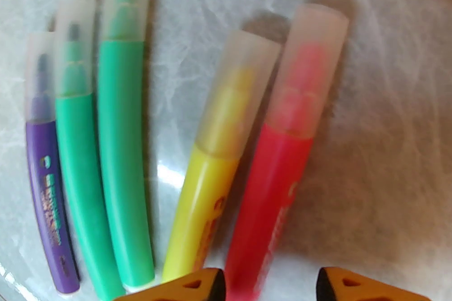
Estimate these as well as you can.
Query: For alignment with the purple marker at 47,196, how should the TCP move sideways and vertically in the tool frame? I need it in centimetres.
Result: left: 9.6 / up: 0.9
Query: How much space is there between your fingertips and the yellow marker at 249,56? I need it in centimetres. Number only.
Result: 6.9
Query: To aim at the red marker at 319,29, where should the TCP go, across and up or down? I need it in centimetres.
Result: right: 1.5 / up: 6.9
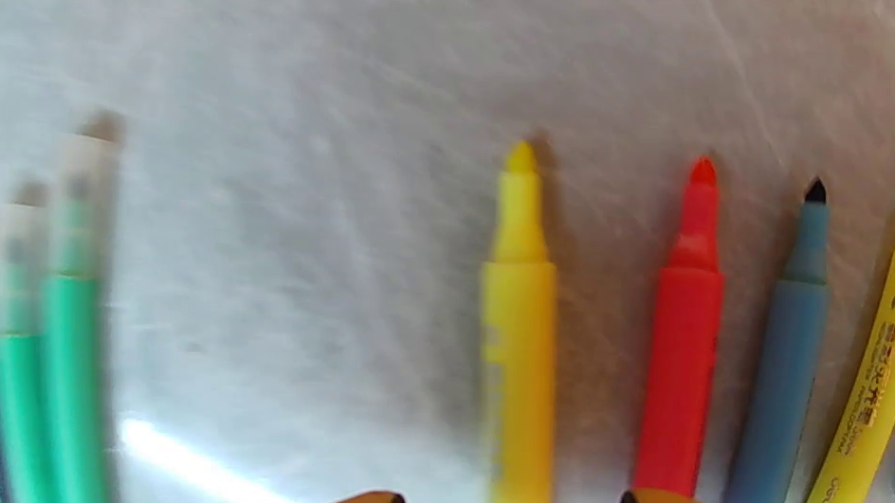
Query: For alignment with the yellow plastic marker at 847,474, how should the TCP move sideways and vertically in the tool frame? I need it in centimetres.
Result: right: 8.7 / down: 4.1
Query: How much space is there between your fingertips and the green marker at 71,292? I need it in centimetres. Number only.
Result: 12.2
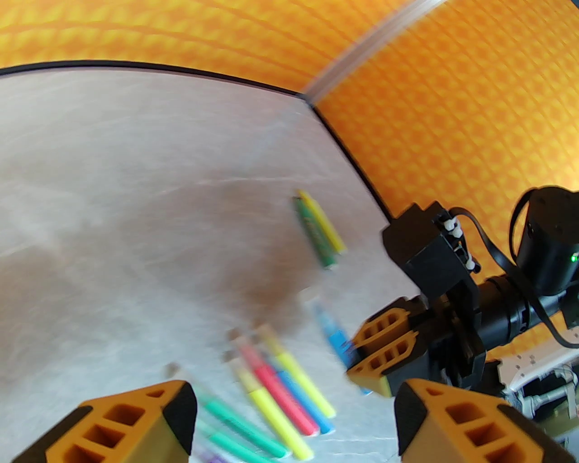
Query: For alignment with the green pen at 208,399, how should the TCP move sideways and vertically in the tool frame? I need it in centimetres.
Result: left: 5.8 / down: 13.4
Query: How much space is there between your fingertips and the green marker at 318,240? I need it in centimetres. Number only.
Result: 35.4
